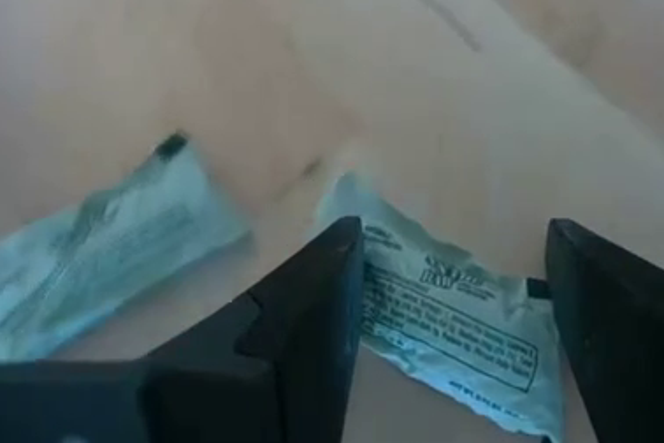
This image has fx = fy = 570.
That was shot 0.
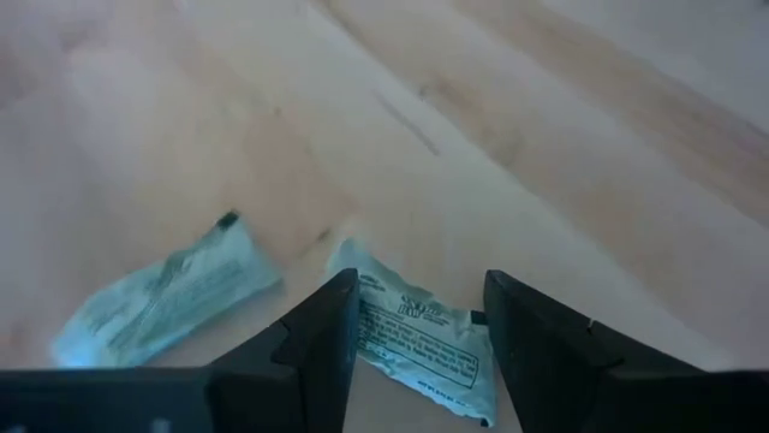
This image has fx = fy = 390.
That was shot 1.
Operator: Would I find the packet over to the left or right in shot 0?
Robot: Left
